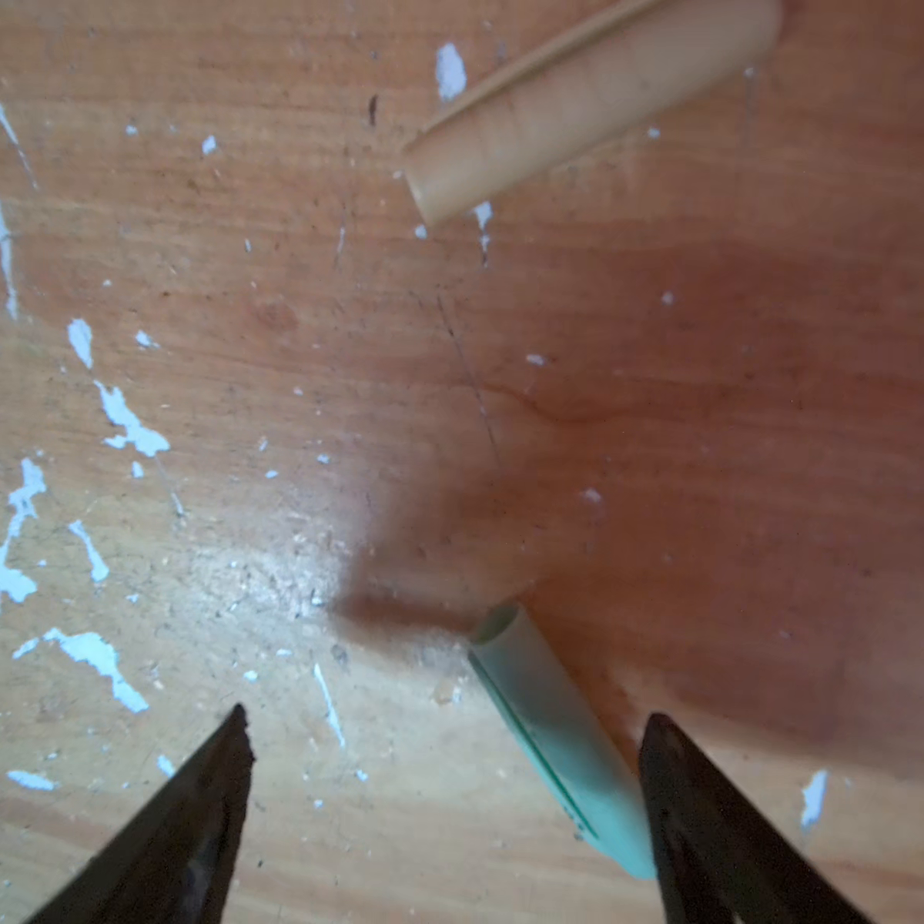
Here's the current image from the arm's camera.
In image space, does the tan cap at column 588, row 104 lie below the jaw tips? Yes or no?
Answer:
No.
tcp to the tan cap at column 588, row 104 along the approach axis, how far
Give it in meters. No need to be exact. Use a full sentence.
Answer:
Ignoring sideways offset, the tan cap at column 588, row 104 is ahead of the fingertips along the gripper's pointing direction by 0.03 meters.
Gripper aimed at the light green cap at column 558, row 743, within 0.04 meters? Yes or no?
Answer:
yes
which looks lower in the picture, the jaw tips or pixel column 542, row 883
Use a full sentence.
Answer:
Pixel column 542, row 883 is lower in the picture.
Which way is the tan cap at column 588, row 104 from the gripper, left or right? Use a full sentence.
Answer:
The lateral correction needed for the tan cap at column 588, row 104 is to the right.
